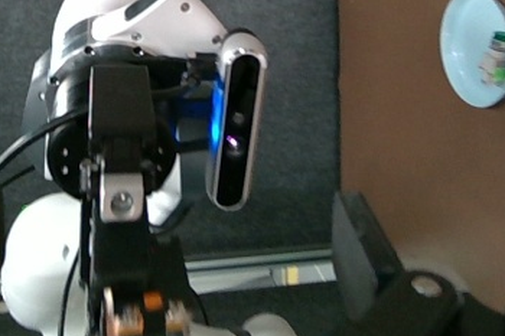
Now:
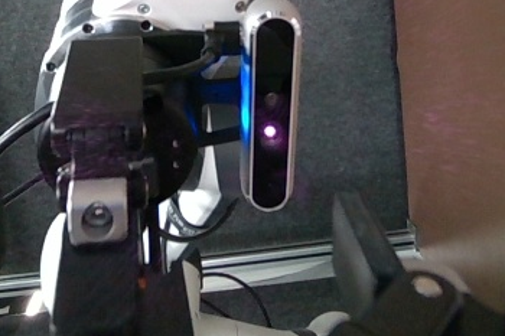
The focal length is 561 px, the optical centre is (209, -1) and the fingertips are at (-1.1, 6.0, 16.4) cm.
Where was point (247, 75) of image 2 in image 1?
[220, 98]
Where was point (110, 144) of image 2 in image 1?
[131, 149]
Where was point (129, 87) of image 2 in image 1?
[144, 106]
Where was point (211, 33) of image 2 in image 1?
[193, 62]
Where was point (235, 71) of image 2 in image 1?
[208, 93]
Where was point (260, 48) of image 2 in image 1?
[233, 77]
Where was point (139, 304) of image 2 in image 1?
[152, 263]
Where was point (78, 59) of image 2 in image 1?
[103, 83]
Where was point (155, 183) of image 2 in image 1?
[154, 180]
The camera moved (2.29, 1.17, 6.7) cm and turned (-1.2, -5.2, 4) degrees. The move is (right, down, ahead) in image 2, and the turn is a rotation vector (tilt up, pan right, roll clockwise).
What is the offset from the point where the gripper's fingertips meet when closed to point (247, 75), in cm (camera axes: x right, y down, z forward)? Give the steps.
Same point in image 1: (220, 98)
Lens distortion: small
With the camera's turn undone = (220, 98) rotated by (1.2, 5.2, -4) degrees = (278, 84)
Shift in x = 278 − 247 = 31 px
Pixels from centre = 278 − 209 = 69 px
Depth = (focal length × move right − pixels from centre × move ahead) ÷ shift = (561 × 2.29 − 69 × 6.7) ÷ 31 = (1284.69 − 462.3) ÷ 31 = 822.39 ÷ 31 = 26.5 cm
Right of the camera = (x − centre x) × depth ÷ focal length = (247 − 209) × 26.5 ÷ 561 = 1.8 cm
Down from the camera = (y − centre y) × depth ÷ focal length = (75 − (-1)) × 26.5 ÷ 561 = 3.6 cm
Offset = (right, down, depth) − fingertips = (1.8, 3.6, 26.5) − (-1.1, 6.0, 16.4) = (2.9, -2.4, 10.1) cm
Between the fingers? no
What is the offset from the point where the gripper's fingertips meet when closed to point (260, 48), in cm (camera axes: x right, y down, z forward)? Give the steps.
Same point in image 1: (233, 77)
Lens distortion: small
With the camera's turn undone = (233, 77) rotated by (1.2, 5.2, -4) degrees = (289, 62)
Shift in x = 289 − 260 = 29 px
Pixels from centre = 289 − 209 = 80 px
Depth = (focal length × move right − pixels from centre × move ahead) ÷ shift = (561 × 2.29 − 80 × 6.7) ÷ 29 = (1284.69 − 536) ÷ 29 = 748.69 ÷ 29 = 25.8 cm
Right of the camera = (x − centre x) × depth ÷ focal length = (260 − 209) × 25.8 ÷ 561 = 2.3 cm
Down from the camera = (y − centre y) × depth ÷ focal length = (48 − (-1)) × 25.8 ÷ 561 = 2.3 cm
Offset = (right, down, depth) − fingertips = (2.3, 2.3, 25.8) − (-1.1, 6.0, 16.4) = (3.4, -3.7, 9.4) cm
Between the fingers? no
